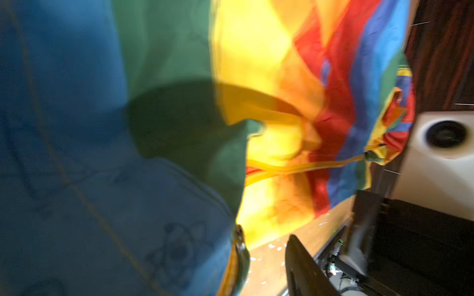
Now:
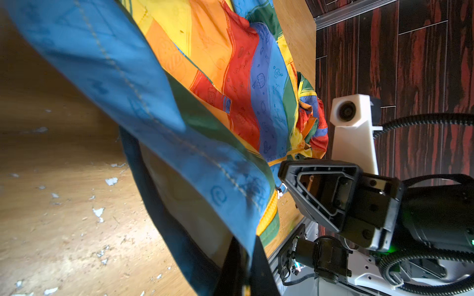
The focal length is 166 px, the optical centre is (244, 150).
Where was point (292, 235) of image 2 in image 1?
[334, 238]
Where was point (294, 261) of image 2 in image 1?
[332, 265]
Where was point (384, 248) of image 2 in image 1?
moved
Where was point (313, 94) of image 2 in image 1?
[405, 75]
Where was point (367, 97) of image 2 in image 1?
moved
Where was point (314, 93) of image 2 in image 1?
[408, 73]
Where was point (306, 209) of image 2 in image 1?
moved
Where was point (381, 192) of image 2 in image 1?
moved
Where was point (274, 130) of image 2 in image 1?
[367, 120]
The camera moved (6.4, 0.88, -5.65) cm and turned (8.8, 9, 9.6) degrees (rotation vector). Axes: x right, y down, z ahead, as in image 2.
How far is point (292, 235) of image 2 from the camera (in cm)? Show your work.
Match in image 1: (334, 238)
Lens distortion: small, but non-square pixels can throw off triangulation
Depth by eye ≈ 50.3 cm
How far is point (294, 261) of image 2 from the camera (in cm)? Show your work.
Match in image 1: (332, 265)
Lens distortion: small, but non-square pixels can throw off triangulation
Depth by eye ≈ 47.5 cm
